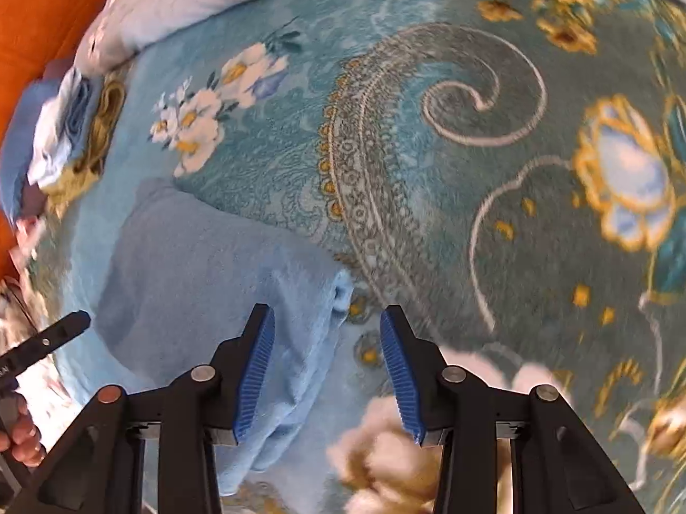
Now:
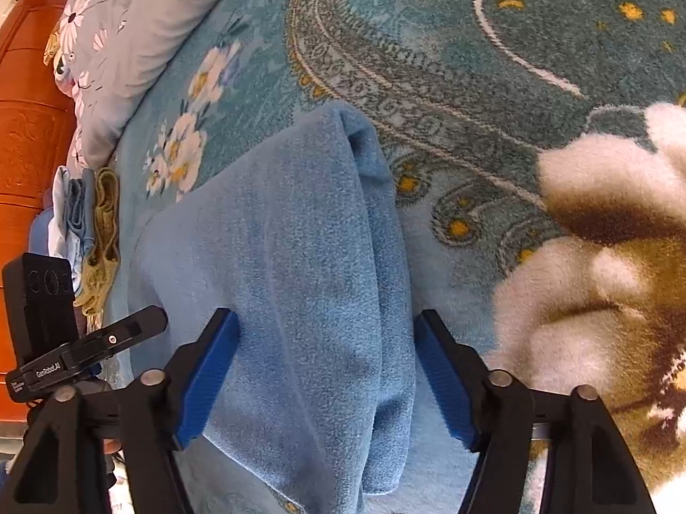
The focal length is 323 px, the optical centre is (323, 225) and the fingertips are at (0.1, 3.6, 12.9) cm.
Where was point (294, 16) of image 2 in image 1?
[345, 84]
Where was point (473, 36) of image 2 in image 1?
[459, 238]
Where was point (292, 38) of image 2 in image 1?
[333, 109]
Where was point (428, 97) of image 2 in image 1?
[400, 260]
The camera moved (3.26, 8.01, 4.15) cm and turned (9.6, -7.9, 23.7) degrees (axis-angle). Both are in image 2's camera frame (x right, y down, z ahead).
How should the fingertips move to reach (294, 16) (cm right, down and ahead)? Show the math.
In image 1: (345, 84)
Lens distortion: too large to triangulate
Estimated depth ~ 19.8 cm
Right of the camera ~ -2.1 cm
Down from the camera ~ -15.2 cm
From the fingertips = (right, down, depth) - fingertips = (-2.1, -15.2, 19.8) - (0.1, 3.6, 12.9) = (-2.2, -18.8, 6.9) cm
Would the fingertips close on that exact spot? no
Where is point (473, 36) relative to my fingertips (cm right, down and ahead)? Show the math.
In image 1: (459, 238)
Lens distortion: too large to triangulate
Estimated depth ~ 11.3 cm
Right of the camera ~ 6.6 cm
Down from the camera ~ -8.4 cm
From the fingertips = (right, down, depth) - fingertips = (6.6, -8.4, 11.3) - (0.1, 3.6, 12.9) = (6.5, -12.0, -1.6) cm
Would the fingertips close on that exact spot? no
